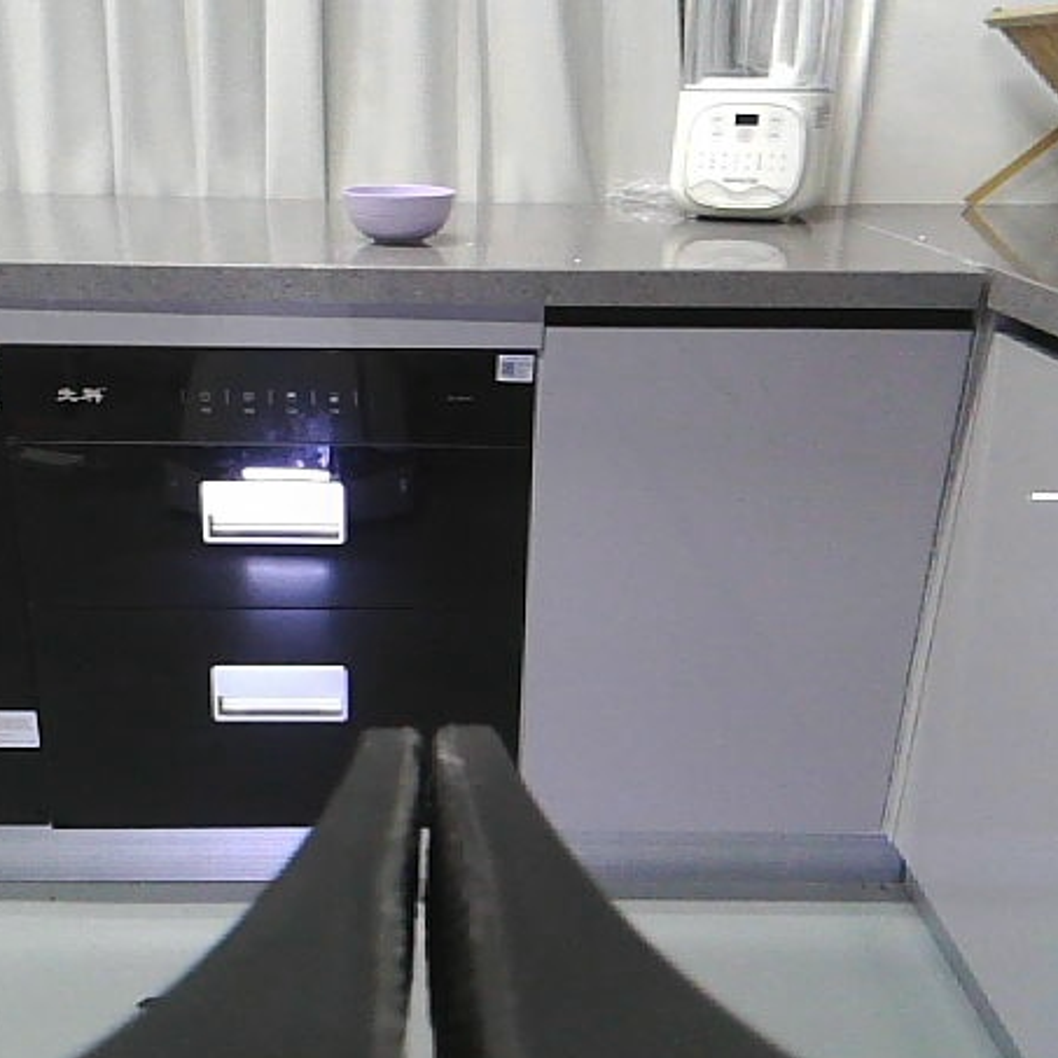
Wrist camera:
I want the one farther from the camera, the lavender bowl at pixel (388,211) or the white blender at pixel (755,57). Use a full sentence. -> Of the lavender bowl at pixel (388,211) and the white blender at pixel (755,57), the one with the larger depth is the white blender.
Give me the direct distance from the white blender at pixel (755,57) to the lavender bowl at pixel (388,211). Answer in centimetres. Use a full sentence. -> The segment joining the white blender at pixel (755,57) and the lavender bowl at pixel (388,211) has a length of 63.7 centimetres.
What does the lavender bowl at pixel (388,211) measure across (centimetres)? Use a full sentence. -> The lavender bowl at pixel (388,211) is approximately 6.4 centimetres in width.
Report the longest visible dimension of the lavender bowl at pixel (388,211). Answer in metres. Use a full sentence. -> Along its longest axis, the lavender bowl at pixel (388,211) measures 0.112 metres.
